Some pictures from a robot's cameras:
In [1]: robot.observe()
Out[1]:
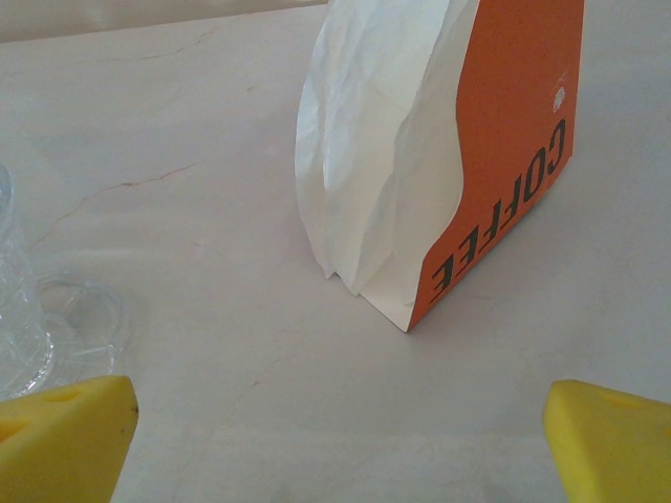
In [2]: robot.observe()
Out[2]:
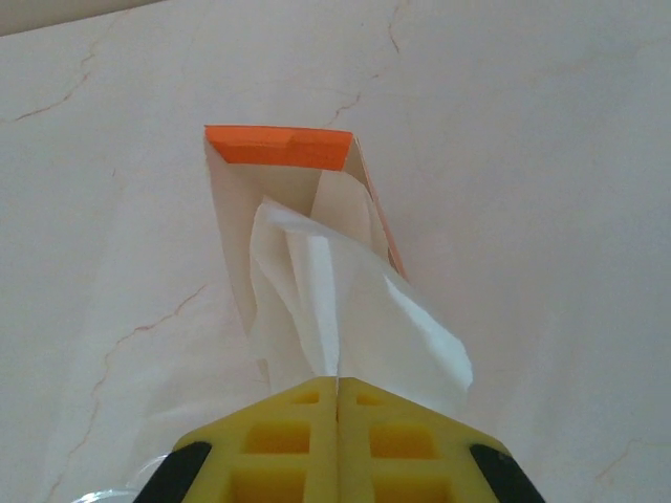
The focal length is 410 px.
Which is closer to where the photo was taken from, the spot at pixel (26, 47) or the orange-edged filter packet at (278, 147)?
That's the orange-edged filter packet at (278, 147).
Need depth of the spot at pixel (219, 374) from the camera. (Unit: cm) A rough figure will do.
Roughly 25 cm from the viewpoint.
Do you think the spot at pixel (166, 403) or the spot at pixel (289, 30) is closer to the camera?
the spot at pixel (166, 403)
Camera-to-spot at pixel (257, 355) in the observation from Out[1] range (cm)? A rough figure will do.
Looks like 17 cm.
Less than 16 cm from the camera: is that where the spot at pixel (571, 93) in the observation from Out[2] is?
No
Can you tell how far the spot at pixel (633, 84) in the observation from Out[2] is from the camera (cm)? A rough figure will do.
I'd say 28 cm.
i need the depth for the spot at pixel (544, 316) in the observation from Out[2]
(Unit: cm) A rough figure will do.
It's about 25 cm away.
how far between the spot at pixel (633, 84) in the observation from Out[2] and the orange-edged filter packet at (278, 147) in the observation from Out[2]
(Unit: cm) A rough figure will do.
Somewhere around 28 cm.
